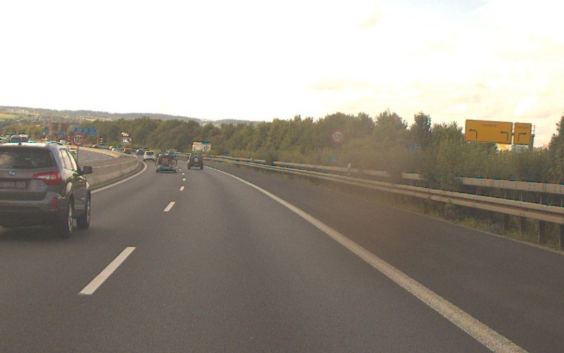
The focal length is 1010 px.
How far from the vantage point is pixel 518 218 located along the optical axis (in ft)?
83.4

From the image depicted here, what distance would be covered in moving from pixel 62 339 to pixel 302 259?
756 centimetres

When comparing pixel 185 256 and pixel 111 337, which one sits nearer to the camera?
pixel 111 337

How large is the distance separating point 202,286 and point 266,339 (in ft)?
12.1

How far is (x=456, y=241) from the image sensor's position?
19551mm

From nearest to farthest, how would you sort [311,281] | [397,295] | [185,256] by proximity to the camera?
[397,295], [311,281], [185,256]

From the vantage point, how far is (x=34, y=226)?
16598 mm

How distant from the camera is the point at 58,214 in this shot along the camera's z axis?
1729 cm

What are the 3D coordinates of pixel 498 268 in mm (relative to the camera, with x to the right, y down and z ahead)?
(3161, 1291, 14927)

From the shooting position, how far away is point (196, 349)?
827 cm

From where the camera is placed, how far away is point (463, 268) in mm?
14881

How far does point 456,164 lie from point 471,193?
1.09 metres

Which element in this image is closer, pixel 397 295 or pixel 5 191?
pixel 397 295

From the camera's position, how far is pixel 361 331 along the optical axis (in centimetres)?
920

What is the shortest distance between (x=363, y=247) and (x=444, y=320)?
26.9 ft

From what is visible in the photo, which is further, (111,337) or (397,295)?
(397,295)

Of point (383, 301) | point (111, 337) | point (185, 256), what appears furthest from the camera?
point (185, 256)

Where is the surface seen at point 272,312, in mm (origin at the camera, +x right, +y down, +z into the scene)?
(-100, 1299, 10202)

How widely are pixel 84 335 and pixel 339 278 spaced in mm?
5271

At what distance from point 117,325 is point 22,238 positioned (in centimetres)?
994

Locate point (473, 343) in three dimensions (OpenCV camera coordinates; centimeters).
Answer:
(165, 137, 878)

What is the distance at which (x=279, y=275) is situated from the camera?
13649 mm

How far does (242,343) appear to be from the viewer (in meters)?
8.53
